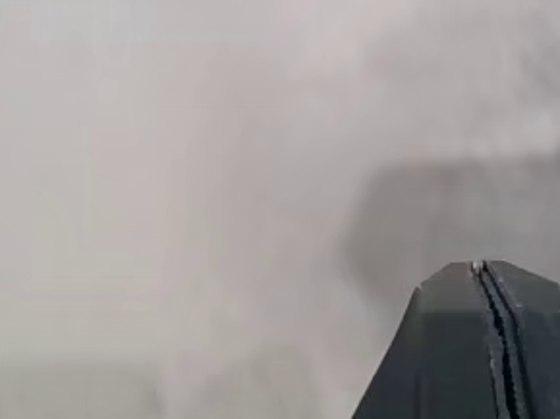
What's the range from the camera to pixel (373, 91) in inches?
Approximately 9.4 inches.

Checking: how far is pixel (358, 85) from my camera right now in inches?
9.5 inches from the camera.

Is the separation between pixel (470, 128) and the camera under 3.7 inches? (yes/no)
No.

